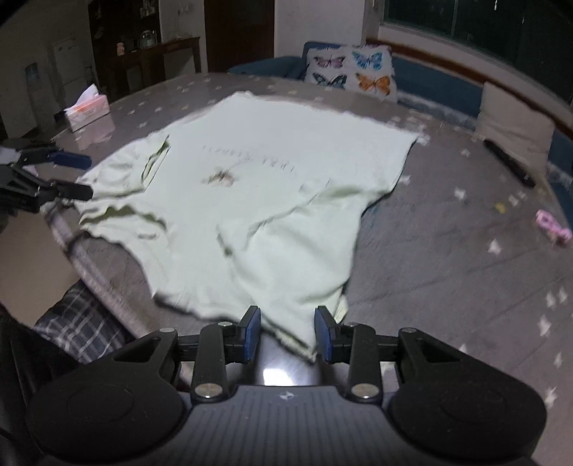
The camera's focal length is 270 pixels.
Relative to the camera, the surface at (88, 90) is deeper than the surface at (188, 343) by forty-one centimetres.
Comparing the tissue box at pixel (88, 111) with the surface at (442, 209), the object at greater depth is the tissue box at pixel (88, 111).
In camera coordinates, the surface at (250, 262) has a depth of twenty-one centimetres.
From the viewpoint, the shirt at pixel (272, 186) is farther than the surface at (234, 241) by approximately six centimetres.
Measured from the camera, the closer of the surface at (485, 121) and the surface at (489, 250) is the surface at (489, 250).
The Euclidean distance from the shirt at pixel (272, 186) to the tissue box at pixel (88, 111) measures sixty-two centimetres.
